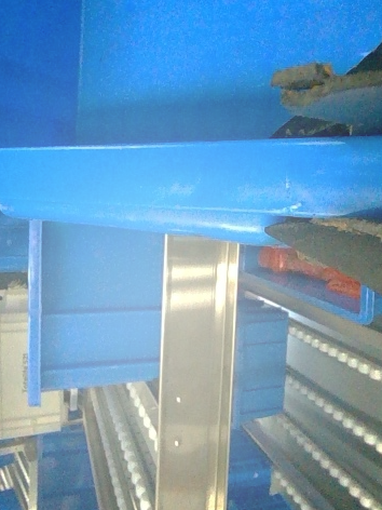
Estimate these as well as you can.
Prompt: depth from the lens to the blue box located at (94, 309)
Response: Roughly 0.538 meters

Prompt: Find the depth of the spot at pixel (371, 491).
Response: Roughly 1.127 meters

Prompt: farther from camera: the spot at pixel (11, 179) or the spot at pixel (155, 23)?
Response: The spot at pixel (155, 23)

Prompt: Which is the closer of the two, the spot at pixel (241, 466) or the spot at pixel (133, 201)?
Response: The spot at pixel (133, 201)

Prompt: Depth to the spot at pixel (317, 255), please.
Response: Roughly 0.079 meters

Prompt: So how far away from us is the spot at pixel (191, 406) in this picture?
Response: Roughly 0.561 meters

